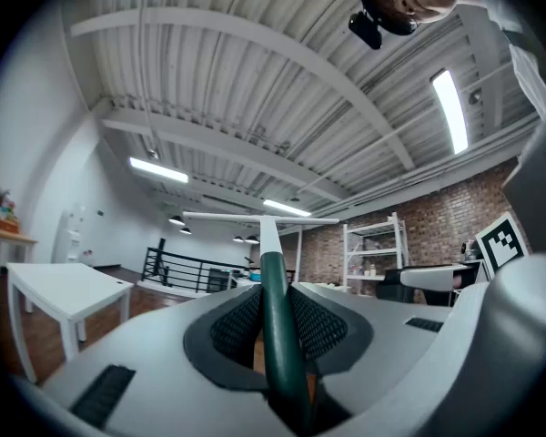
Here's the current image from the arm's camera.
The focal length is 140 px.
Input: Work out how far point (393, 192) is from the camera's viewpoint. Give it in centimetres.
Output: 222.5
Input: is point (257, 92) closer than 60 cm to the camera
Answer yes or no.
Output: no
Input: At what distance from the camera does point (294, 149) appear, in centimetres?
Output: 199.6
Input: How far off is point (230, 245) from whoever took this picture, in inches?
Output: 170.1
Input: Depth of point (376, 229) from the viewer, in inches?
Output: 91.3
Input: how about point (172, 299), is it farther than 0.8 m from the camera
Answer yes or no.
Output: yes
